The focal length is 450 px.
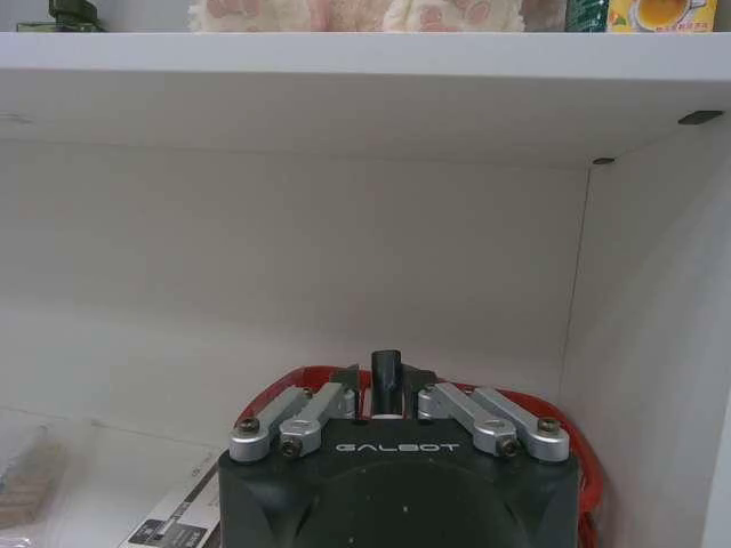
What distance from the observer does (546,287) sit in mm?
397

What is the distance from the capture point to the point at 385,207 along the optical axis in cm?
41.4

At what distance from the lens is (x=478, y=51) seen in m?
0.168

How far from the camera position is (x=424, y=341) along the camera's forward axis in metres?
0.426

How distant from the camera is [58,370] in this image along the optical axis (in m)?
0.509

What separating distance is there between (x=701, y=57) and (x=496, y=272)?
0.261m

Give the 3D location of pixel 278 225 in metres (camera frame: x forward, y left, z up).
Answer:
(0.437, 0.080, 0.051)

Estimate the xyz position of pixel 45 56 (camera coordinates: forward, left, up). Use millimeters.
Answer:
(207, 146, 103)

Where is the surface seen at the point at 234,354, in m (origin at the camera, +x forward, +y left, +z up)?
(0.462, 0.130, -0.080)

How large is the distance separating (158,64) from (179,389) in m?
0.372

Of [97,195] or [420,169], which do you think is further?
[97,195]

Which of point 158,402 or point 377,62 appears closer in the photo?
point 377,62

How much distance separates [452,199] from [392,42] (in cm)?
23.9

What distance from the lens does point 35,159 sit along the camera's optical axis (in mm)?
479

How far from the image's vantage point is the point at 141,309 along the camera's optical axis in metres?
0.478

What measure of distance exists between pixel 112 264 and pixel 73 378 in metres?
0.147

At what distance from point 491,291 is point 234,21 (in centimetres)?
29.6

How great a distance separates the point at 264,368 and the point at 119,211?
0.737 feet

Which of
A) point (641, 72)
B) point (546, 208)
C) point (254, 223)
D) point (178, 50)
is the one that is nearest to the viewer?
point (641, 72)

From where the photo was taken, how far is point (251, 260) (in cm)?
44.6

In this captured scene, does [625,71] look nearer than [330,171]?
Yes

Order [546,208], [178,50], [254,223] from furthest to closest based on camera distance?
[254,223]
[546,208]
[178,50]

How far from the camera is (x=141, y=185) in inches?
18.05
